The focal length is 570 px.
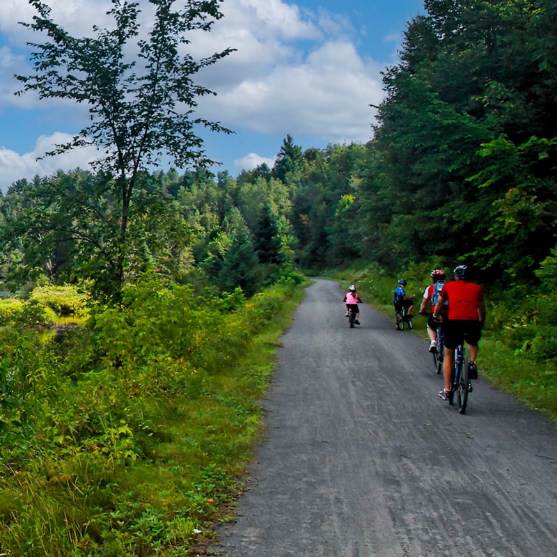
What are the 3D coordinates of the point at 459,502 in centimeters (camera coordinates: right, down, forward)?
(151, 186, 478)

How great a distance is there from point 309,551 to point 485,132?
16.2 meters

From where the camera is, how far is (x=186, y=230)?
1578 centimetres

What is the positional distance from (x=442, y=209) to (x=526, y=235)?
635cm

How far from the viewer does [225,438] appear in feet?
21.2

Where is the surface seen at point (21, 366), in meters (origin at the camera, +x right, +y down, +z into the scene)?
(-3.69, 1.26, 8.24)

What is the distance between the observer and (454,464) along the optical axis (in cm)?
576

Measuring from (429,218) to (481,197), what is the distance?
5488 mm

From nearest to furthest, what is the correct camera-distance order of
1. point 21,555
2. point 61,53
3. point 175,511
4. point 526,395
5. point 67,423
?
1. point 21,555
2. point 175,511
3. point 67,423
4. point 526,395
5. point 61,53

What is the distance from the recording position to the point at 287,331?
60.0 feet

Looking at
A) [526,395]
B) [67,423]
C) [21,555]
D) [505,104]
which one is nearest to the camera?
[21,555]

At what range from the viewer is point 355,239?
68.6 metres

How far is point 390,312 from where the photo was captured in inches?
982

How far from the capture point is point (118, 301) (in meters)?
13.5

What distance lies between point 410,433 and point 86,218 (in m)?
10.9

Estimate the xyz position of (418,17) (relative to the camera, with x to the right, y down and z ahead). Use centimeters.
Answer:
(757, -1406, 3095)

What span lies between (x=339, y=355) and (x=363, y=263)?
183ft

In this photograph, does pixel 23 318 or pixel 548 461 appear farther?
pixel 23 318

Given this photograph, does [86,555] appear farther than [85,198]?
No

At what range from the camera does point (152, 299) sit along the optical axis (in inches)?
416

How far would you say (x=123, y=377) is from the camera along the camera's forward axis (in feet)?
28.8

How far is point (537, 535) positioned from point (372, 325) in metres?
15.8
